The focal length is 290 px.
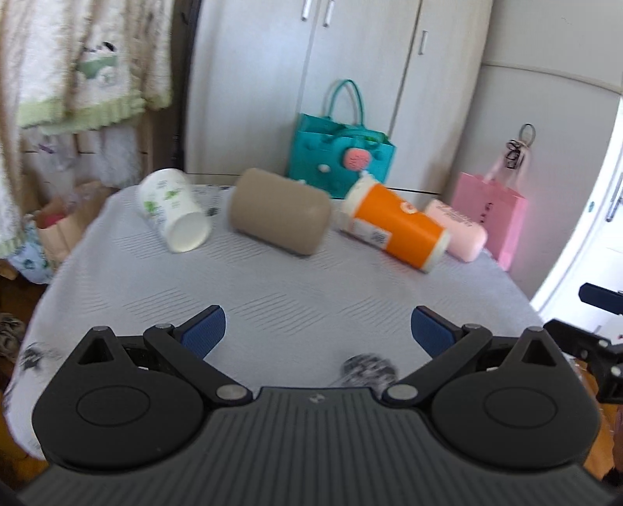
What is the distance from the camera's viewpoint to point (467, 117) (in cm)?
104.6

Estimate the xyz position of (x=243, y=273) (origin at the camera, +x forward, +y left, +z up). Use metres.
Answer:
(0.288, 0.073, -0.033)

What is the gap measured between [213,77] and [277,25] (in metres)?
0.25

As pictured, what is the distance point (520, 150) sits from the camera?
747mm

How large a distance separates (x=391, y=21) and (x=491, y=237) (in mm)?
803

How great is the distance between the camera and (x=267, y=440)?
0.149ft

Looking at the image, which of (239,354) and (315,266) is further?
(315,266)

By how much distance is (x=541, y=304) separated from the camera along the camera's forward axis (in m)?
0.73

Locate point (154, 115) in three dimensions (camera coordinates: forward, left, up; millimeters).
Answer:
(881, 590, 463)

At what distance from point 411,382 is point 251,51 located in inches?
36.75

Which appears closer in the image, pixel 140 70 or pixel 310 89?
pixel 140 70

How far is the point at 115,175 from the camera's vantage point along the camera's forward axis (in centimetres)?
79.2

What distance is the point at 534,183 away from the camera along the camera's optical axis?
727 mm

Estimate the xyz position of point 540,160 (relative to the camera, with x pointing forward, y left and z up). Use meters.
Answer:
(0.700, -0.723, 0.260)

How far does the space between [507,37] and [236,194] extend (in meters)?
1.22

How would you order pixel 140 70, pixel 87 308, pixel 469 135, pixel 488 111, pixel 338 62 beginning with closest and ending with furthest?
pixel 87 308 → pixel 140 70 → pixel 338 62 → pixel 488 111 → pixel 469 135

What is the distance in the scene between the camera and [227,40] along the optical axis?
2.273 ft

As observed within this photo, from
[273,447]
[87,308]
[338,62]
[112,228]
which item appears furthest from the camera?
[338,62]

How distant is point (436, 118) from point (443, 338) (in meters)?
1.12

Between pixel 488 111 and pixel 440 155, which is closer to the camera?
pixel 488 111

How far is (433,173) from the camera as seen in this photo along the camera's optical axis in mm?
1147

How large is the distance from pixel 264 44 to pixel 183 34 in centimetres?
39.0

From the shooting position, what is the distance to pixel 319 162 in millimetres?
796
